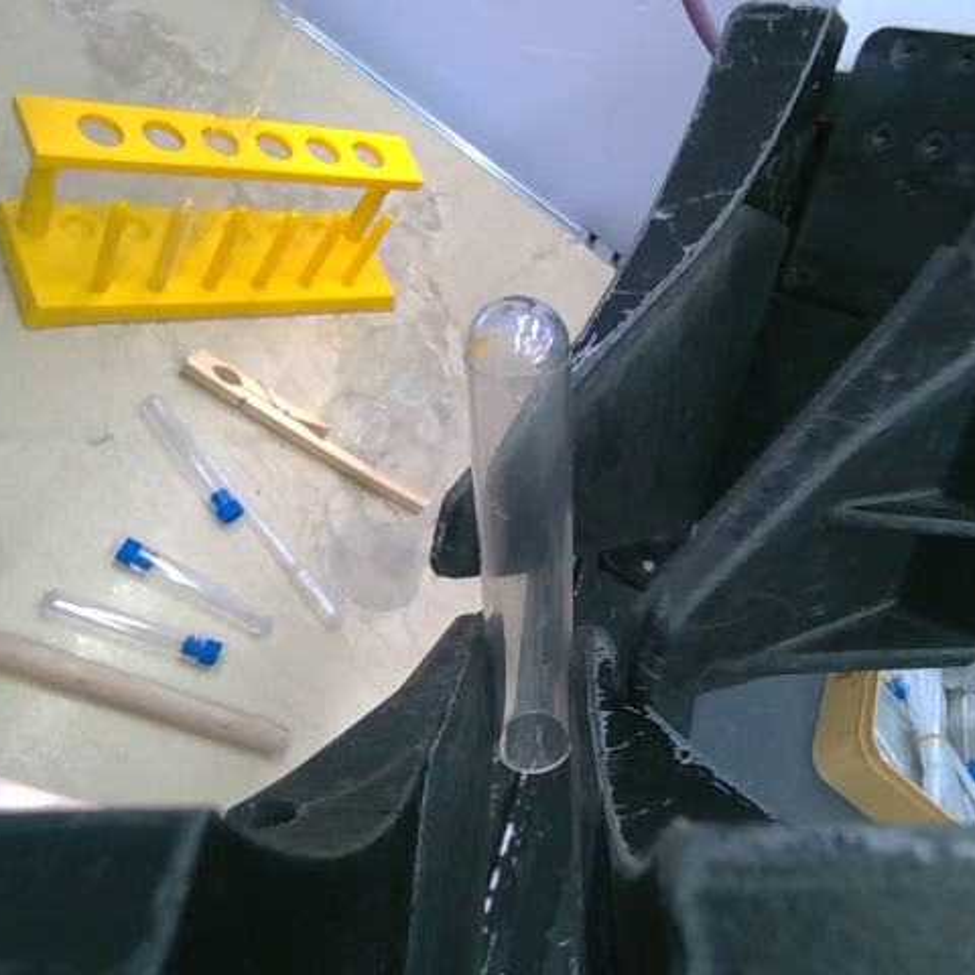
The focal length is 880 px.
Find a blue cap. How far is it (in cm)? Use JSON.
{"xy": [200, 648], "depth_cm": 43.8}
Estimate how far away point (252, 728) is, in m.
0.43
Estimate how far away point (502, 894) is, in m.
0.48
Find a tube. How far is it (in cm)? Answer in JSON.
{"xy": [516, 334], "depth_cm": 9.6}
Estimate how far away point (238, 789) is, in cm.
42.6
